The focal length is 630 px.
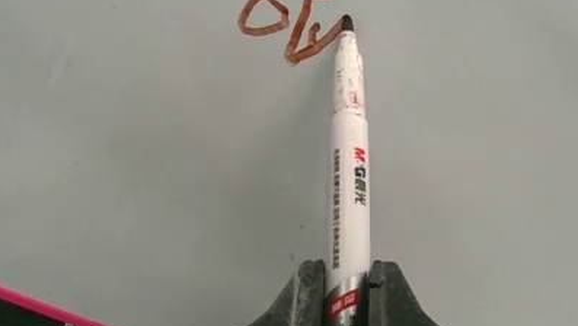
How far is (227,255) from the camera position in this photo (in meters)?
0.225

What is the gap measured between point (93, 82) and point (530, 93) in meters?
0.133

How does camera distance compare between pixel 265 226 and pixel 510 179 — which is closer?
pixel 510 179

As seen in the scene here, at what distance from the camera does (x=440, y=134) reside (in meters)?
0.182

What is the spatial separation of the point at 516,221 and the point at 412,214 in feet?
0.105

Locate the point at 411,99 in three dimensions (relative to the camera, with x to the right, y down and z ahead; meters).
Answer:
(0.035, -0.018, 0.180)

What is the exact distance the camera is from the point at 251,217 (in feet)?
0.706

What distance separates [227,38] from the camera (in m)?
0.190

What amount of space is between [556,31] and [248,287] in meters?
0.135

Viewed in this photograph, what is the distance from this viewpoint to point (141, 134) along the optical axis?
213 millimetres

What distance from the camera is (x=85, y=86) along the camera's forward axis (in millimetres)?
212

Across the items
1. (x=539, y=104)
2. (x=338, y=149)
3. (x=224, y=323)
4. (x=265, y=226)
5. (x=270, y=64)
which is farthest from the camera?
(x=224, y=323)

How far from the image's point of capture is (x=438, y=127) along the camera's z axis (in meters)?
0.181

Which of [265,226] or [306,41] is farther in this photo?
[265,226]

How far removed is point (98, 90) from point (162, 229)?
51 mm

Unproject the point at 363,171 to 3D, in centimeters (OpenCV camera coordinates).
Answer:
(1.8, 0.2, 14.6)

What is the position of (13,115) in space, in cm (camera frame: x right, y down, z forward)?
(-9.0, -1.5, 22.5)

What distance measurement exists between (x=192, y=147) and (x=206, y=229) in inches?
1.21

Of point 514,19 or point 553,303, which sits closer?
point 514,19

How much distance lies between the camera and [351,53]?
0.168 m

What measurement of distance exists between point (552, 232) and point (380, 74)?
0.071 m

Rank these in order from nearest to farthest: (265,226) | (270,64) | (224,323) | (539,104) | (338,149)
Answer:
(338,149)
(539,104)
(270,64)
(265,226)
(224,323)

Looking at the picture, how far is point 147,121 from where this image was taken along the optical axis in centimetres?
21.0
